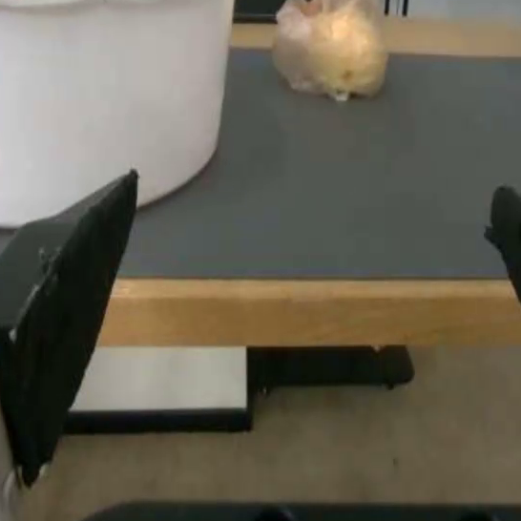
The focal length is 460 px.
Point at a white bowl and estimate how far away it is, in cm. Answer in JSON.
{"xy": [28, 72], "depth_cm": 19.3}
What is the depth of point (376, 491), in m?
1.04
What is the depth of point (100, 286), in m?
0.11
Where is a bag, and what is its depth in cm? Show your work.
Position in the image: (330, 52)
Edges: (273, 49), (381, 33)
Apparent span = √((381 - 273)² + (49 - 33)²) = 109 px
Actual span ≈ 9.5 cm
Depth = focal length · actual span / apparent span = 460 · 9.5 / 109 = 40.1 cm
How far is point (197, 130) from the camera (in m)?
0.25
